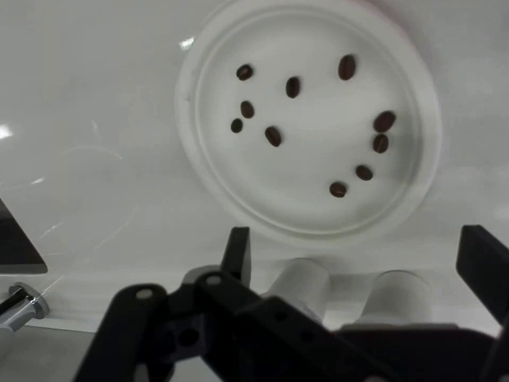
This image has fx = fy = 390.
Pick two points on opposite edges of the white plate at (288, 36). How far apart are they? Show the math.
True size ≈ 14.7 cm
Edges: (178, 123), (440, 123)
Size in pixels = 440 - 178 = 262 px
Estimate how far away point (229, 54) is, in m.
0.209
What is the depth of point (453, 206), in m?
0.212
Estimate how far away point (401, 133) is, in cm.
19.9
